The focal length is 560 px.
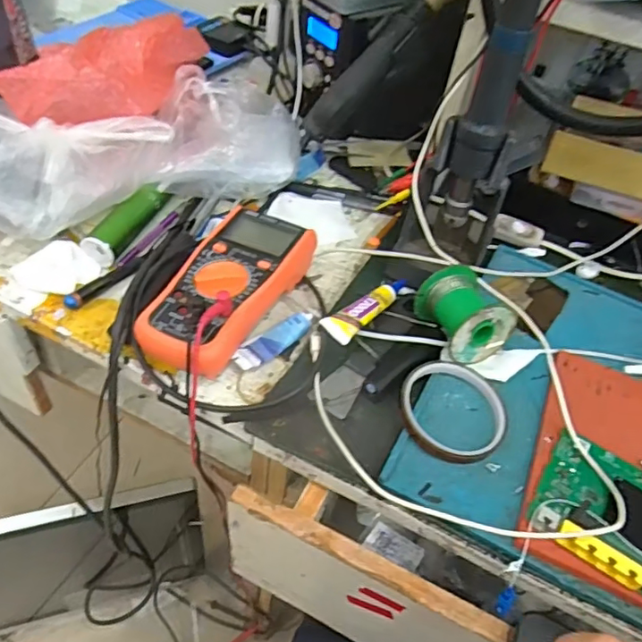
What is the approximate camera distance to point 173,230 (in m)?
0.574

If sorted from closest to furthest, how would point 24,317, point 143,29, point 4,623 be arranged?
point 24,317, point 143,29, point 4,623

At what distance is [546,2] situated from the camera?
1.563 feet

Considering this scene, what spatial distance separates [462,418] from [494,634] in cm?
15.4

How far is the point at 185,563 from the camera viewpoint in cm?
110.9

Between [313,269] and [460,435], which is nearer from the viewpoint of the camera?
[460,435]

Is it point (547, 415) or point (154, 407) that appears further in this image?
point (154, 407)

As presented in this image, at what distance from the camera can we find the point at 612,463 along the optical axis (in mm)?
436

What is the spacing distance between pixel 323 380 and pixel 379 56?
374 mm

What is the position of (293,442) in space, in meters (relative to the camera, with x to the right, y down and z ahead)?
(-0.021, 0.094, 0.437)

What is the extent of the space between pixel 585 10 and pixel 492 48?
0.104m

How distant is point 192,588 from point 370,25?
0.990 metres

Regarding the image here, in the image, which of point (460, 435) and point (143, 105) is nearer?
point (460, 435)

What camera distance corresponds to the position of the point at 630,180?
22.96 inches

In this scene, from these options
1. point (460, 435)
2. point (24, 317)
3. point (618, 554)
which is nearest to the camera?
point (618, 554)

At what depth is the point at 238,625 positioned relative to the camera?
1.014m

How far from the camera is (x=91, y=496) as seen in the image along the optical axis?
2.472ft

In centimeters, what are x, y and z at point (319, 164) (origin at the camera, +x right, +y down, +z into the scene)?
(-0.2, -19.2, 69.2)

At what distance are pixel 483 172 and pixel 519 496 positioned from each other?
28.2cm

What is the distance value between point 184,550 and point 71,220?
0.811 meters

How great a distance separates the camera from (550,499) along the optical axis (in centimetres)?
40.8

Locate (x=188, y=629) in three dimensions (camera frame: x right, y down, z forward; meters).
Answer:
(-0.242, 0.562, 1.031)

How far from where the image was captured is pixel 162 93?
603 millimetres
